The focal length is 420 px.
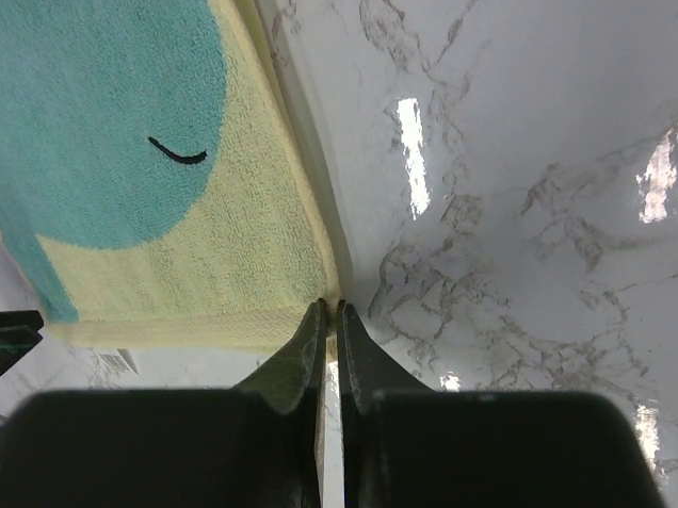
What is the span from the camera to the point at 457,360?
13.8 centimetres

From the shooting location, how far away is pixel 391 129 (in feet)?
0.386

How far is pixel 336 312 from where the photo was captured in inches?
5.62

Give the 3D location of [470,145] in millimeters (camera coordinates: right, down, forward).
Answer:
(35, -29, 109)

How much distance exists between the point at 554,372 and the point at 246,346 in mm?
121

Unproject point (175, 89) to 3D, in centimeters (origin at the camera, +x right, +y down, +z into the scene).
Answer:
(-5.7, -5.7, 14.4)

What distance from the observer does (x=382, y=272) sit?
139 millimetres

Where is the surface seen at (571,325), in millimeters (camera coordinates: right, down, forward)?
(65, 20, 115)

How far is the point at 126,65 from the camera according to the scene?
0.150 meters

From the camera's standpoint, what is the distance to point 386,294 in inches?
5.58

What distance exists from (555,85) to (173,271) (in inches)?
6.43

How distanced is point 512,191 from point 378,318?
6.3 centimetres

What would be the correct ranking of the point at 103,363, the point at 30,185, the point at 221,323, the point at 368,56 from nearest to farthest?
the point at 368,56 → the point at 221,323 → the point at 30,185 → the point at 103,363

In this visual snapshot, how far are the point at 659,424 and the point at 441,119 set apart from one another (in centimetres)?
10.3

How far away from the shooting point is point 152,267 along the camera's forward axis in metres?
0.196

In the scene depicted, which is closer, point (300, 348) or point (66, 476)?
point (66, 476)

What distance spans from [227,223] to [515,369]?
0.370 feet

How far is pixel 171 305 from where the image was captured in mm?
201

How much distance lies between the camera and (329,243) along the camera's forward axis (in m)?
0.142

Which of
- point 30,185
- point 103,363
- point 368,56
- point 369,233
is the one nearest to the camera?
point 368,56

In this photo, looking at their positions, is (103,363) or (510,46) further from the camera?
(103,363)

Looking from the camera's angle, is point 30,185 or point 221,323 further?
point 30,185

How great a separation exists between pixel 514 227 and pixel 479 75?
0.040 m
